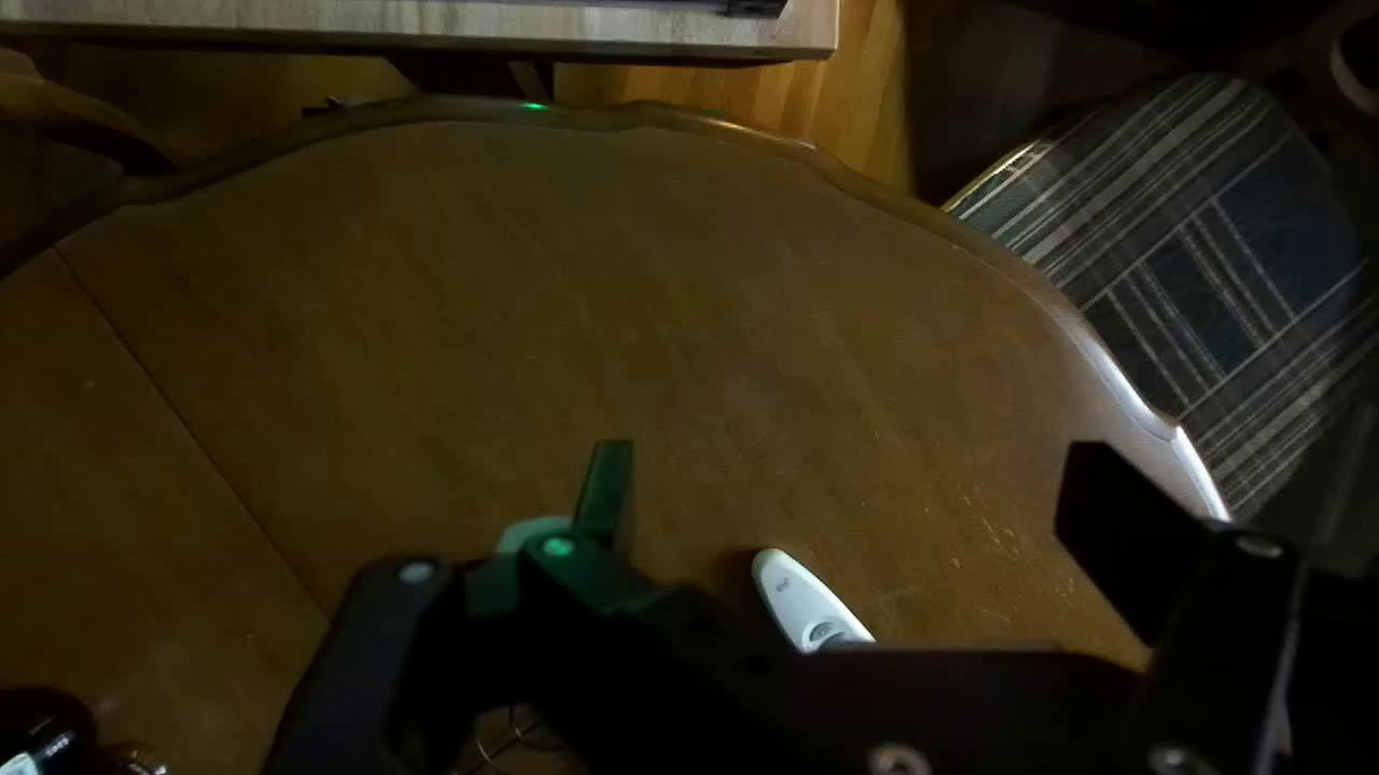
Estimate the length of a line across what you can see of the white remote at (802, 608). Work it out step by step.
True size ≈ 4.4 cm
Endpoints: (781, 629), (827, 587)
Size in pixels = √((827 - 781)² + (629 - 587)²) = 62 px
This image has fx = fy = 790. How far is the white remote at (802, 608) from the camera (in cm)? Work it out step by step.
Depth = focal length × true size / size in pixels = 790 × 4.4 / 62 = 56.1 cm
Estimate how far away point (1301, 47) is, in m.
0.812
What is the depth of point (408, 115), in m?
0.526
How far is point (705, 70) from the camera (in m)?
1.266
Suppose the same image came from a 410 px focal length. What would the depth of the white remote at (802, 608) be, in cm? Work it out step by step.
Depth = focal length × true size / size in pixels = 410 × 4.4 / 62 = 29.1 cm
